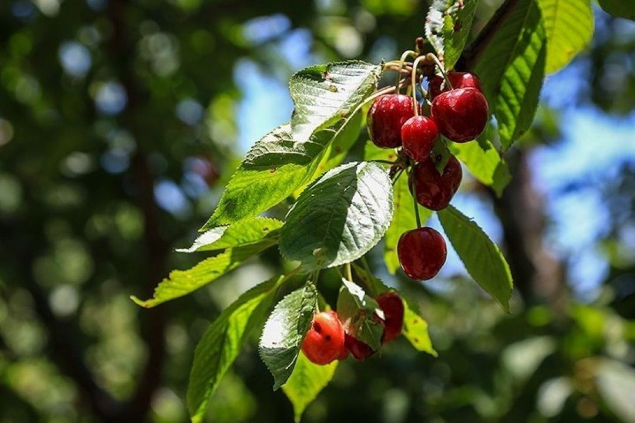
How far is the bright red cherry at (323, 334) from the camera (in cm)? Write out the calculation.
Opposite edges: (323, 311), (323, 365)
Physical size ≈ 2.2 cm
Size in pixels = 365 − 311 = 54 px
Focal length ≈ 1770 px
Depth = focal length × physical size / size in pixels = 1770 × 2.2 / 54 = 72.1 cm
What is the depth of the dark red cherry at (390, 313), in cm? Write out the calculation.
Opposite edges: (388, 291), (395, 339)
Physical size ≈ 2.0 cm
Size in pixels = √((395 − 388)² + (339 − 291)²) = 49 px
Depth = focal length × physical size / size in pixels = 1770 × 2.0 / 49 = 72.2 cm
